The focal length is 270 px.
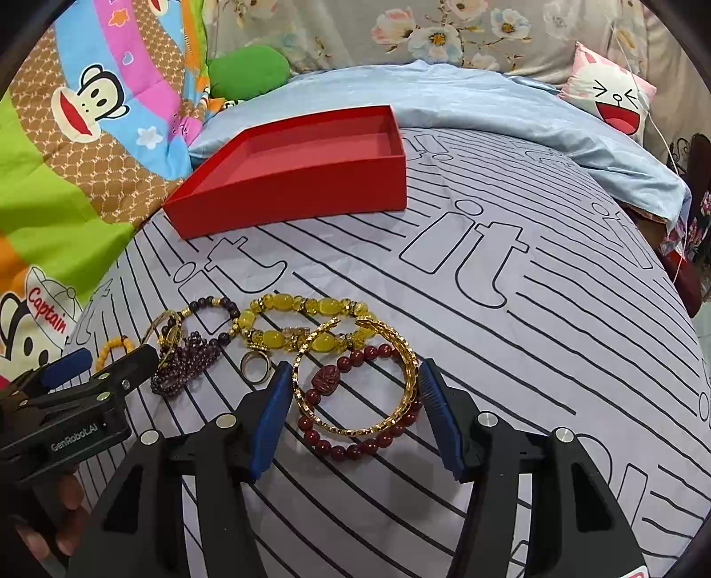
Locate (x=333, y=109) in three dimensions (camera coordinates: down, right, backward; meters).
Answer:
(-0.338, -0.042, -0.405)

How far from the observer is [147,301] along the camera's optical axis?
0.672ft

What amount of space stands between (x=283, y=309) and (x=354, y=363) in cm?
6.4

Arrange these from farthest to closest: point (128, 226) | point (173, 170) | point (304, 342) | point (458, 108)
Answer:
point (173, 170) → point (458, 108) → point (128, 226) → point (304, 342)

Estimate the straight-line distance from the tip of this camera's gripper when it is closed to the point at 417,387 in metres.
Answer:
0.030

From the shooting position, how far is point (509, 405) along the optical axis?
0.388ft

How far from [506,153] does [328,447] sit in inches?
15.58

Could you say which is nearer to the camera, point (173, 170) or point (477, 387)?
point (477, 387)

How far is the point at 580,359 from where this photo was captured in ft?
0.402

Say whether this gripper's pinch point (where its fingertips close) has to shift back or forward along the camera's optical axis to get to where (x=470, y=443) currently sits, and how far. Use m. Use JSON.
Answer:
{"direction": "back", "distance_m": 0.063}

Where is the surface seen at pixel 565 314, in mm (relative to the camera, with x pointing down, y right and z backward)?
(10, 137, -143)

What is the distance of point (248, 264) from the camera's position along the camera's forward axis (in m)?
0.212

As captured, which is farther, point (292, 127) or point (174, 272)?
point (292, 127)

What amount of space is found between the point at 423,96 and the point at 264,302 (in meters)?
0.518

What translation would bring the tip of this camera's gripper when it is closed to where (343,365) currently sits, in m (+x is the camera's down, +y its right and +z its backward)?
(-0.001, -0.008, -0.016)

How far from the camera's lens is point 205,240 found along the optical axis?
0.816 ft

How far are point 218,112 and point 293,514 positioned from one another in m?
1.004

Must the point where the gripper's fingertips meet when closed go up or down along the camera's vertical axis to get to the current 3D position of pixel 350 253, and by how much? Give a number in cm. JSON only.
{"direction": "up", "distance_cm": 7.0}

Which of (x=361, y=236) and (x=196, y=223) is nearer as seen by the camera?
(x=361, y=236)

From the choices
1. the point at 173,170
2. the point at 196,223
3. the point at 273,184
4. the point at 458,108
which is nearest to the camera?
the point at 273,184

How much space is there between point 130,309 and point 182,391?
0.131 metres

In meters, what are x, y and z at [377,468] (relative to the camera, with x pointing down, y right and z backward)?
(0.079, 0.009, -0.111)

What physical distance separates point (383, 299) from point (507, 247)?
107 millimetres

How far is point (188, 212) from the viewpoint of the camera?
9.02 inches

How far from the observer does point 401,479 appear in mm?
106

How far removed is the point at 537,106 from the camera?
17.55 inches

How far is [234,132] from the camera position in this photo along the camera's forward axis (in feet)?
1.355
